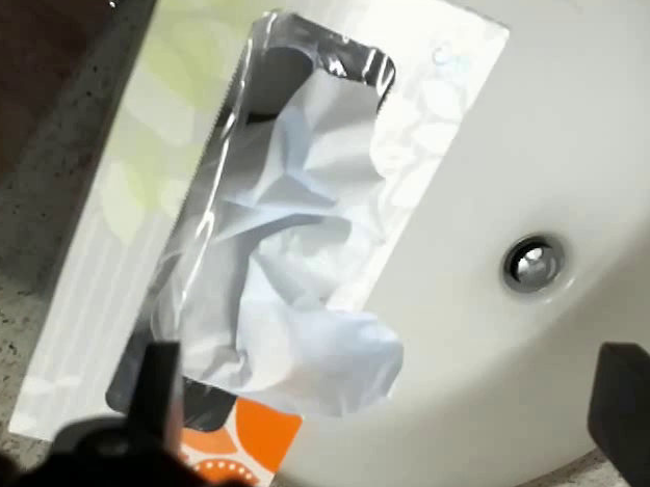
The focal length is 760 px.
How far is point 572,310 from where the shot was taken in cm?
64.4

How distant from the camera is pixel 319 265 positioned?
0.889 ft

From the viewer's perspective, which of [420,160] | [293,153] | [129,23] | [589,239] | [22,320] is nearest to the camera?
[293,153]

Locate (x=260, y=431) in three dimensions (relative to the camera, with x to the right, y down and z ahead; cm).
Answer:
(-2.8, 8.2, 32.7)

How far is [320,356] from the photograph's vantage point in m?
0.291

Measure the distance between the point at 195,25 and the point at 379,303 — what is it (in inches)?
14.74

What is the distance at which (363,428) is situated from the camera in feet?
1.900

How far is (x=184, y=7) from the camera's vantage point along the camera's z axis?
24.8 cm

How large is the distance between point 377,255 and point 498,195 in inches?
13.20

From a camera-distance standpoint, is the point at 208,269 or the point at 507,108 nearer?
the point at 208,269

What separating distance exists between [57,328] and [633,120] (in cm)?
44.1

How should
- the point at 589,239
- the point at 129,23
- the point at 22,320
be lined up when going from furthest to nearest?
the point at 589,239 → the point at 22,320 → the point at 129,23

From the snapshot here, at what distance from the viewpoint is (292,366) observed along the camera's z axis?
0.300 meters

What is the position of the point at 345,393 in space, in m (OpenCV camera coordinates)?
(0.007, 0.056, 0.285)

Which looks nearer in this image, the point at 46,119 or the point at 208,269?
the point at 208,269

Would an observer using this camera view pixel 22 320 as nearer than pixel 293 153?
No

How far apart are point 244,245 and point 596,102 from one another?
360mm

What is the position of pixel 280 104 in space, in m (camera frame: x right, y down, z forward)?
(-0.016, -0.049, 0.270)

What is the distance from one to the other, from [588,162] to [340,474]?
0.293 meters

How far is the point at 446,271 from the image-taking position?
61.5cm

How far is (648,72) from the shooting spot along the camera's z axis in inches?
21.29

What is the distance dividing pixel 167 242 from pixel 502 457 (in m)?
0.381

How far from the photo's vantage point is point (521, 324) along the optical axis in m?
0.651
